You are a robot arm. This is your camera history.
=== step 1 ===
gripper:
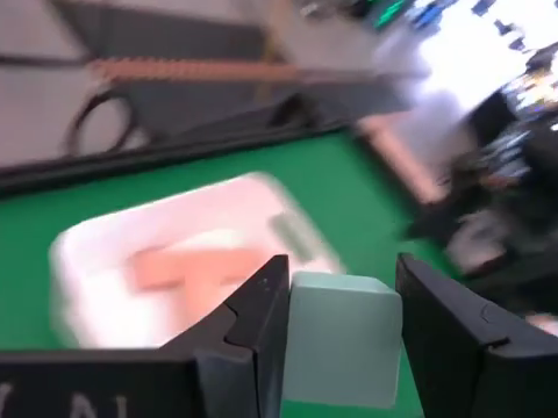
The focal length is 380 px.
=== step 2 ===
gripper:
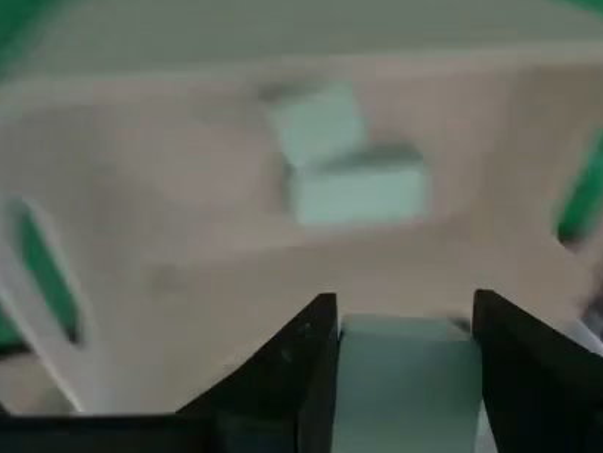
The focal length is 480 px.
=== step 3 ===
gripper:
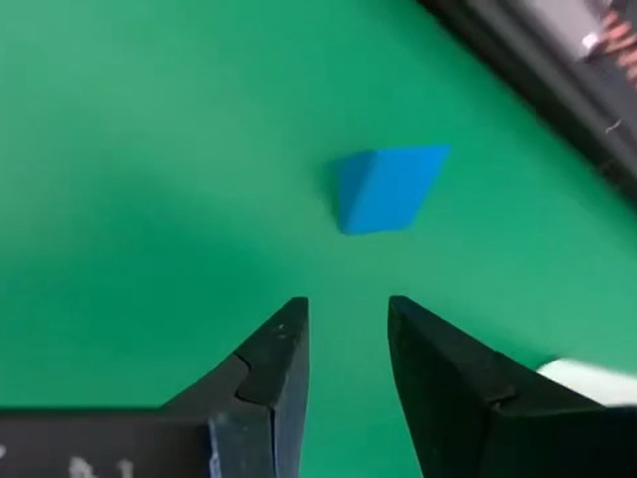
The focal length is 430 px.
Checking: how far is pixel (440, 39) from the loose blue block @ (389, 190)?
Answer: Approximately 0.07 m.
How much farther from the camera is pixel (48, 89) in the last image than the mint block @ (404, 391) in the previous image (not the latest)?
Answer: 0.03 m.
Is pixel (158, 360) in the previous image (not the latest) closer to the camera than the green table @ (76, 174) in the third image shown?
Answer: No.
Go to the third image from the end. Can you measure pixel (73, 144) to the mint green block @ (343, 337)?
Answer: Approximately 1.42 m.
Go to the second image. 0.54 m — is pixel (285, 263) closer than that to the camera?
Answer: Yes.
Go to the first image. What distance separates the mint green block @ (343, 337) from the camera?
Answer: Approximately 0.09 m.
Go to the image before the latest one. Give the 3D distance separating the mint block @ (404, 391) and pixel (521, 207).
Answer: Approximately 0.15 m.
